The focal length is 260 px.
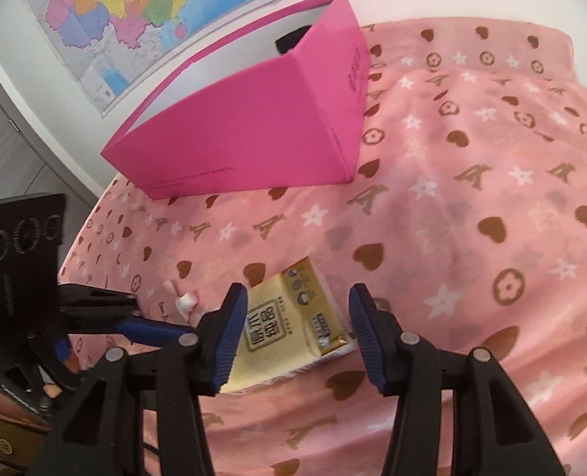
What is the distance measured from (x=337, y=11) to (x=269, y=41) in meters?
0.17

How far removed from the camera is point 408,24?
8.60 inches

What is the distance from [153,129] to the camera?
0.595ft

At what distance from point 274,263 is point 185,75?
0.38 m

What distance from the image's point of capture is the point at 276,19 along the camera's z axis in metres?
0.26

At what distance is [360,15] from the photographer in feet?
0.80

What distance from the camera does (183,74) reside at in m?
0.34

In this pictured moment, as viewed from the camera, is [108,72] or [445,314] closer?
[445,314]

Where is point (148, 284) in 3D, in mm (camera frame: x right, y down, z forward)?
(-143, 48, 223)

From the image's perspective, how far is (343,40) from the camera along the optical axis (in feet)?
0.56

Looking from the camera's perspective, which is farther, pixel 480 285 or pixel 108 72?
pixel 108 72

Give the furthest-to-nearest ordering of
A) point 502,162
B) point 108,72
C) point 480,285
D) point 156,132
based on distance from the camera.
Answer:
point 108,72 > point 156,132 > point 502,162 > point 480,285

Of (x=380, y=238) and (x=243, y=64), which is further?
(x=243, y=64)

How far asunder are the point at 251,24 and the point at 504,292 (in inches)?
16.16

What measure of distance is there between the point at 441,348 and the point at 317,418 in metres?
0.07

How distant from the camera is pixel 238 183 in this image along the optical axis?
22.6 centimetres

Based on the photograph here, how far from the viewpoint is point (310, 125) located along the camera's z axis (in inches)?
5.68

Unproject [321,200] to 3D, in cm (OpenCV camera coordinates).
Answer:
(2.0, -2.7, 18.5)

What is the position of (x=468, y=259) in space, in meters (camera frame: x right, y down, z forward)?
(0.094, 0.013, 0.115)

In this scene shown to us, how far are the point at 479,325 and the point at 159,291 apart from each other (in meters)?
0.24

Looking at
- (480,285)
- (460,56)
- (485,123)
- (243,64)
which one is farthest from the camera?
(243,64)

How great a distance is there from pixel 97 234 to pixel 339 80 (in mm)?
453

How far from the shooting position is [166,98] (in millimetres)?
324
